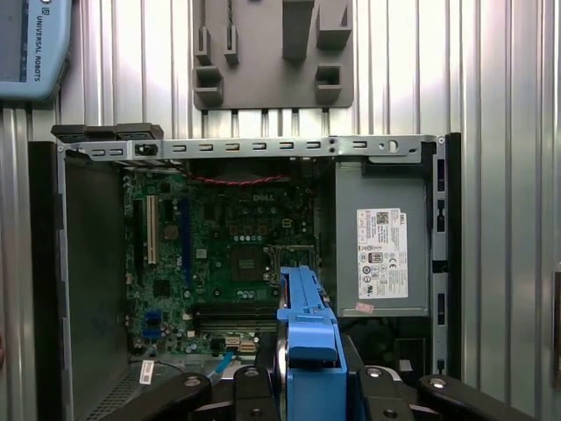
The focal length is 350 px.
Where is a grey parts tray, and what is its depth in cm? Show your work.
Location: (267, 53)
Edges: (195, 54), (352, 54)
Size in pixels = 352 - 195 = 157 px
Actual size ≈ 20.1 cm
Depth = focal length * actual size / size in pixels = 350 * 20.1 / 157 = 44.8 cm
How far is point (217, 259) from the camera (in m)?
0.441
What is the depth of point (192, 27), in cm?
45.4
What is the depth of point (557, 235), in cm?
45.2
